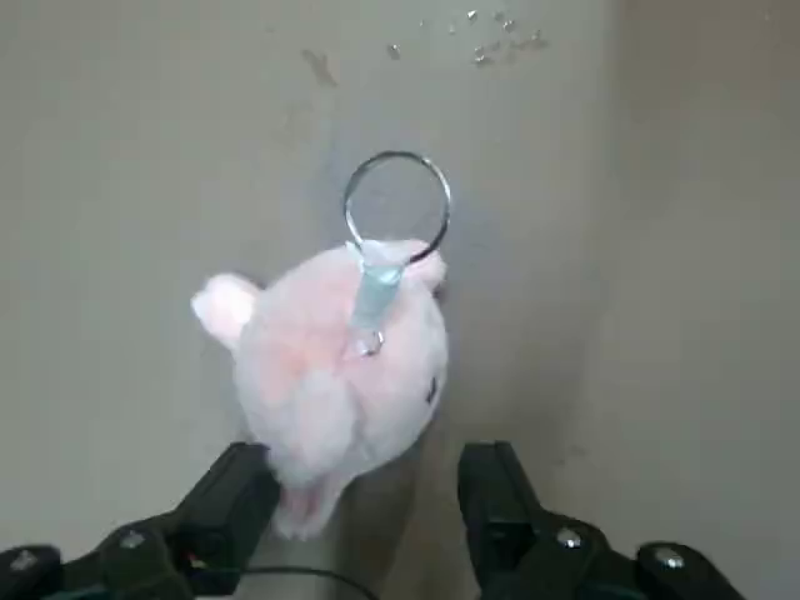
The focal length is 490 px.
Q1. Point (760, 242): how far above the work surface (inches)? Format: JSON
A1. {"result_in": 0.0}

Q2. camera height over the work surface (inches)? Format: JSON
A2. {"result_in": 8.3}

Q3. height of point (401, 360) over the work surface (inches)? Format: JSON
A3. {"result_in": 3.0}

